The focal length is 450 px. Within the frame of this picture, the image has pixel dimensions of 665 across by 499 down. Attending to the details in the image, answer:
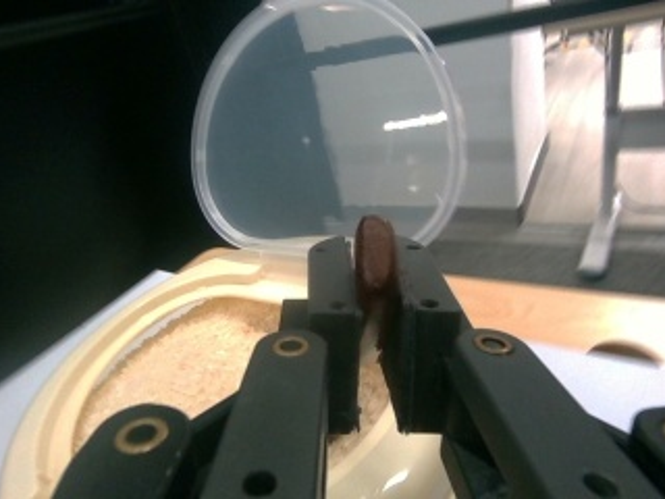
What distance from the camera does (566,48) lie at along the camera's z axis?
280.4cm

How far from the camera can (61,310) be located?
3.901 feet

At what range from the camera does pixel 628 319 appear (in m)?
0.38

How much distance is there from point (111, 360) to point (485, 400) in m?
0.21

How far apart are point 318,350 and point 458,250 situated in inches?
70.03

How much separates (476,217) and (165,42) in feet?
4.50

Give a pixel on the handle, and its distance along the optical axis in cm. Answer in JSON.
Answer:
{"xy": [375, 254], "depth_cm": 9.1}

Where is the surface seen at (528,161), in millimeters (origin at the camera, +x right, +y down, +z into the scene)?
(815, -367, 1887)

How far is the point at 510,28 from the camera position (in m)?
0.96

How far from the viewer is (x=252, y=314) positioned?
0.25 meters

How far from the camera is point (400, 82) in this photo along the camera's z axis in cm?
19.4

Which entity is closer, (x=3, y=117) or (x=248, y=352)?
(x=248, y=352)

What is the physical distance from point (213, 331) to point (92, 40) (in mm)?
1241

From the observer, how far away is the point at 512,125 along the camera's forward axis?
5.436 ft

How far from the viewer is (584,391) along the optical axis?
1.016ft

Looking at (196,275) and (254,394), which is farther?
(196,275)

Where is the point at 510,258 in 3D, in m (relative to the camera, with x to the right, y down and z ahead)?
(0.648, 0.034, 1.662)

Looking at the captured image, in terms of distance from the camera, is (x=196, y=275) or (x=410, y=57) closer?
(x=410, y=57)
